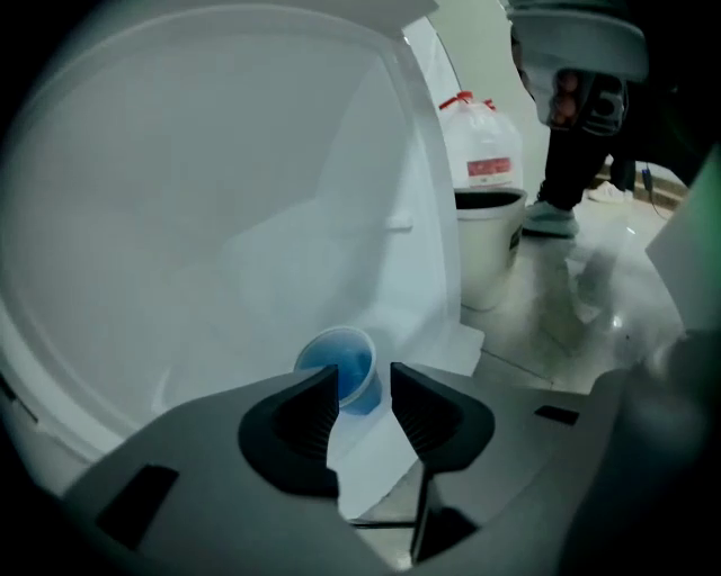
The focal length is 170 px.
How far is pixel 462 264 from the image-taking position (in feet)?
0.90

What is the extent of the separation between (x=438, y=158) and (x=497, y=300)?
28.9 centimetres

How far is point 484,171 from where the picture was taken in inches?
19.86

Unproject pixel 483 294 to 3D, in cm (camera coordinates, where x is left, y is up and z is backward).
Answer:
(-22.9, -1.7, -27.9)

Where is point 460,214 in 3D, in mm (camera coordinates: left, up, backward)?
(-150, 109, -229)

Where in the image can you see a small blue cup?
[341,366]

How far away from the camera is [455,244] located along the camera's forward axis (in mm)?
178

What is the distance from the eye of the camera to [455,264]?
19.1 centimetres

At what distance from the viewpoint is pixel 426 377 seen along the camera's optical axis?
6.9cm

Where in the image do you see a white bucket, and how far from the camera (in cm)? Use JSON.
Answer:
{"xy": [487, 243], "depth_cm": 22.9}

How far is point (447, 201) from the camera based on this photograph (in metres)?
0.15

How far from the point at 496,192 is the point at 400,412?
0.44 meters

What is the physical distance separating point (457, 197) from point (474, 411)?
0.47 meters

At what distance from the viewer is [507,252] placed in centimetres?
23.8

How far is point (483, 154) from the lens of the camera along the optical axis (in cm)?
45.2
